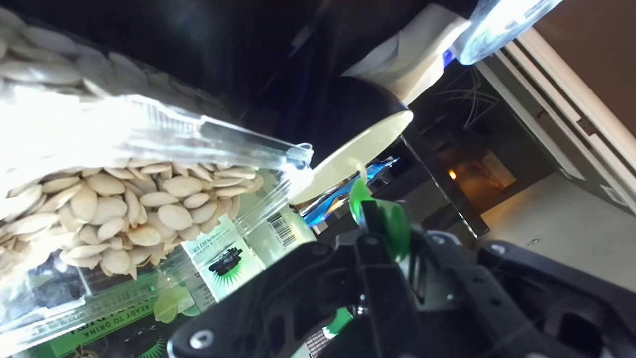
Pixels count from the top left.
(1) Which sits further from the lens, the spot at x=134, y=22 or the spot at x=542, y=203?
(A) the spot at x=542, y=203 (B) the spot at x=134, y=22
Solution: (A)
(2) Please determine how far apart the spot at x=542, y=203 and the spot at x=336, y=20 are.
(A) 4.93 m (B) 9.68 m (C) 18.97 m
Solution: (A)
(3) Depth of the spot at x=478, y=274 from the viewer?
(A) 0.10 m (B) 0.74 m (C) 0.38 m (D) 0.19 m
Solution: (A)
